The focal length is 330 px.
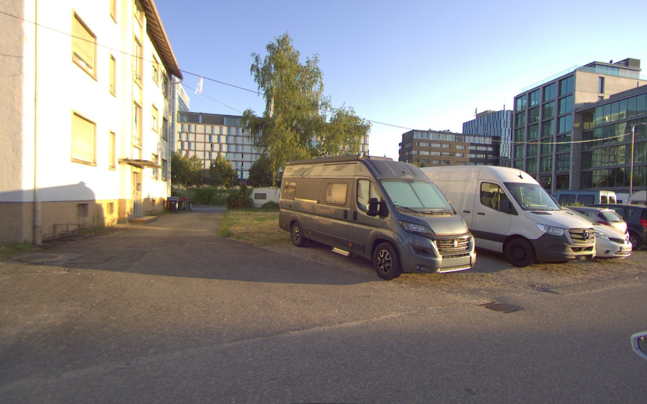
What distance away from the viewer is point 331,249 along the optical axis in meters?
9.26

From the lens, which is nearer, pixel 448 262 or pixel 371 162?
pixel 448 262

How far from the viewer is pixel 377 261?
22.2 ft

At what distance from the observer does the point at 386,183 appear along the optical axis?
7.08 m

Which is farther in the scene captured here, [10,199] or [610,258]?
[610,258]

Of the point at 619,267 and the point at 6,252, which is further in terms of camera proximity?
the point at 619,267

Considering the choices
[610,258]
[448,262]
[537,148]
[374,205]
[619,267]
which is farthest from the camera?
[537,148]

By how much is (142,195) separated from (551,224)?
18239 millimetres

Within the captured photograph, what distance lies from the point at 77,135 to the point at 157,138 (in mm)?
11555

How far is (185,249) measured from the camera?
25.6 ft

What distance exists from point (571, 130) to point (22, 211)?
7632 cm

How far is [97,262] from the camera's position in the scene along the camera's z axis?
5991 mm

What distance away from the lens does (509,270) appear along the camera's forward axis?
756 cm

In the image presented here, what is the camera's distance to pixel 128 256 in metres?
6.68

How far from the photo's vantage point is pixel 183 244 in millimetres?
8428

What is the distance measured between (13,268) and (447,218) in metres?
7.61

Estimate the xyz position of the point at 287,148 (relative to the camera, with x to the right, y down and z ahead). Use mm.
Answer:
(-2456, -3480, 21491)

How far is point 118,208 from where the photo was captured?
13.7 m

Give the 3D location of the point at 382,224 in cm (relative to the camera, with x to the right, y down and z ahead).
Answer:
(113, 39, 658)

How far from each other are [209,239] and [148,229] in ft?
9.84

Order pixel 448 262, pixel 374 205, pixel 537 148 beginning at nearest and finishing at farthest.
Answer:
pixel 448 262 → pixel 374 205 → pixel 537 148

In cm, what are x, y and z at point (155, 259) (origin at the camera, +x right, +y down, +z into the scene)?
(-335, 105, 652)

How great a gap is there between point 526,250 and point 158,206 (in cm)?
2116
